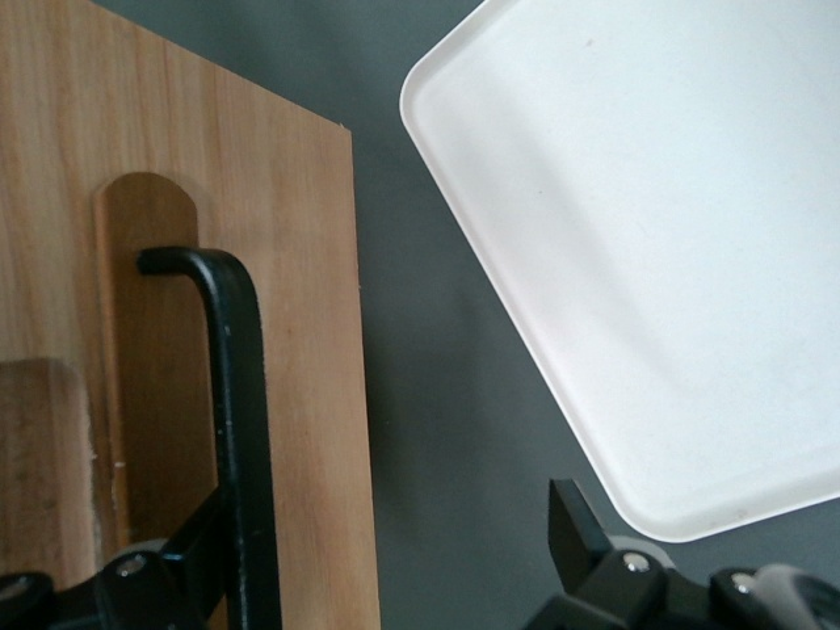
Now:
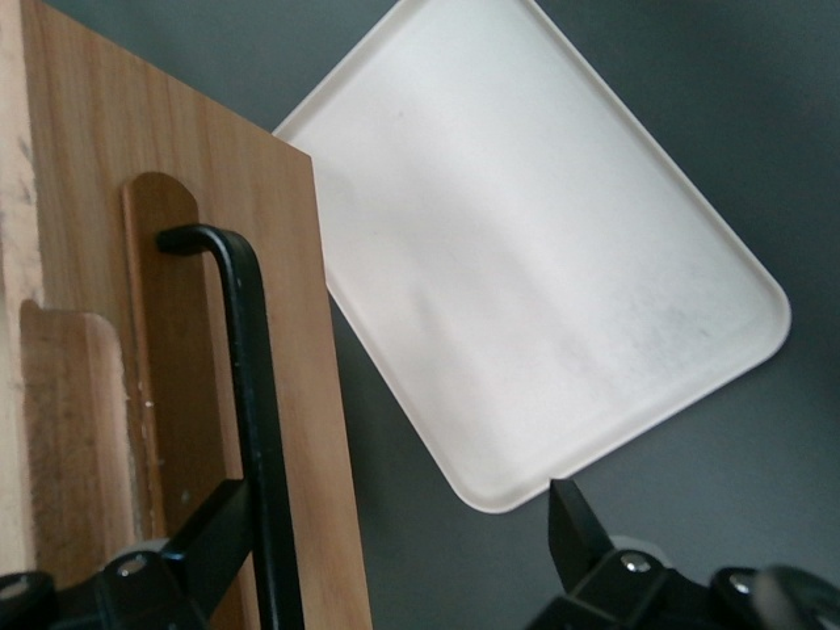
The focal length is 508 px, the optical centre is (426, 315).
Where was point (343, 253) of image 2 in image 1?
[495, 215]
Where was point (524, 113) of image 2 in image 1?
[772, 46]
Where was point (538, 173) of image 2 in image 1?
[781, 130]
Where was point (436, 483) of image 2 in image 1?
[588, 496]
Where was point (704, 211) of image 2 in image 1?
out of view
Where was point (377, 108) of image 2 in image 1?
[557, 34]
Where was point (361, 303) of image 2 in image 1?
[514, 277]
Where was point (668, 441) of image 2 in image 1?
out of view
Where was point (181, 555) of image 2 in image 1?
on the gripper
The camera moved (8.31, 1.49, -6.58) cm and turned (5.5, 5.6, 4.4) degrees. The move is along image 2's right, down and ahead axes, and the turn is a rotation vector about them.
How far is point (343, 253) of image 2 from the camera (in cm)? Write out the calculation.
In image 1: (495, 215)
Lens distortion: small
Without the rotation = (495, 215) rotated by (-5.5, -5.6, -4.4) degrees = (438, 262)
Shift in x = 438 - 343 = 95 px
Pixels from centre = 438 - 426 = 12 px
Depth = (focal length * move right - pixels from centre * move ahead) / shift = (508 * 8.31 - 12 * (-6.58)) / 95 = (4221.48 - (-78.96)) / 95 = 4300.44 / 95 = 45.3 cm
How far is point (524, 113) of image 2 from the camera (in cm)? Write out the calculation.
In image 1: (772, 46)
Lens distortion: small
Without the rotation = (772, 46) rotated by (-5.5, -5.6, -4.4) degrees = (673, 97)
Shift in x = 673 - 524 = 149 px
Pixels from centre = 673 - 426 = 247 px
Depth = (focal length * move right - pixels from centre * move ahead) / shift = (508 * 8.31 - 247 * (-6.58)) / 149 = (4221.48 - (-1625.26)) / 149 = 5846.74 / 149 = 39.2 cm
